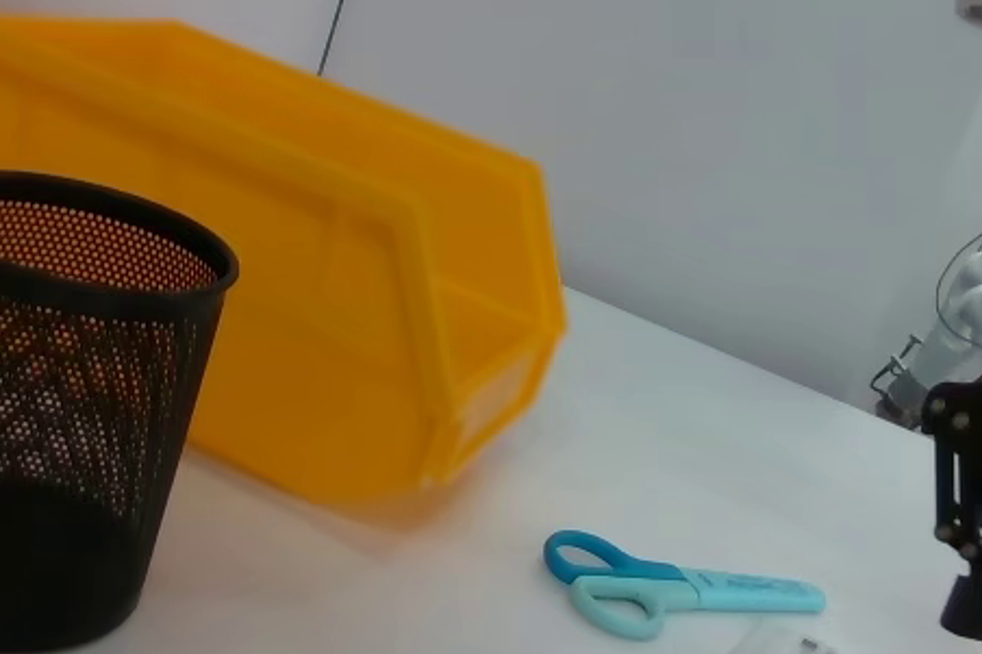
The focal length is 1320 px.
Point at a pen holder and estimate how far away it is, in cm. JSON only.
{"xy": [61, 305], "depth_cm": 30.7}
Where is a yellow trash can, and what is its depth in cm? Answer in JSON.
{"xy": [394, 320], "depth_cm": 42.4}
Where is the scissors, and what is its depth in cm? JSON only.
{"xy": [663, 587], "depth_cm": 46.8}
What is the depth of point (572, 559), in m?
0.48
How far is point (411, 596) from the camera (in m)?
0.42
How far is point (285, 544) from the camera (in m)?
0.43
